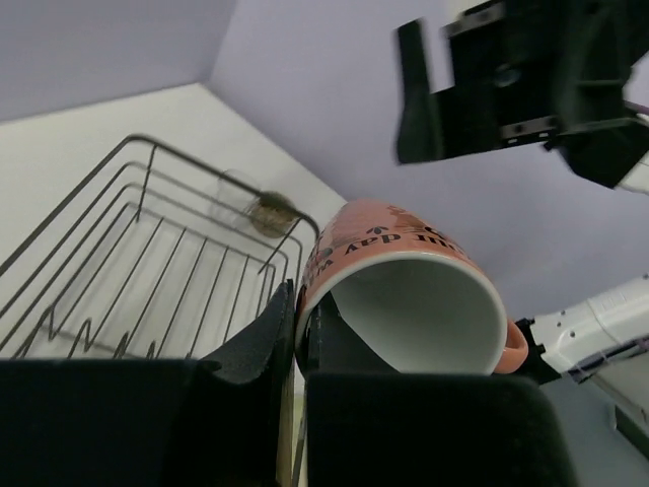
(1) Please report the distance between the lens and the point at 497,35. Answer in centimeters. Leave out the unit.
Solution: 26.6
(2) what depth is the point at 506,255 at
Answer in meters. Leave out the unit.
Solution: 0.803
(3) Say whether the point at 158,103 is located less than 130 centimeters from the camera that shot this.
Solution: yes
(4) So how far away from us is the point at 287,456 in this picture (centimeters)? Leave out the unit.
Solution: 7.9
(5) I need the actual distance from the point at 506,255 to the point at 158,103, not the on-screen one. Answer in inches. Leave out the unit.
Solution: 28.7
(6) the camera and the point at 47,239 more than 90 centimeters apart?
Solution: no
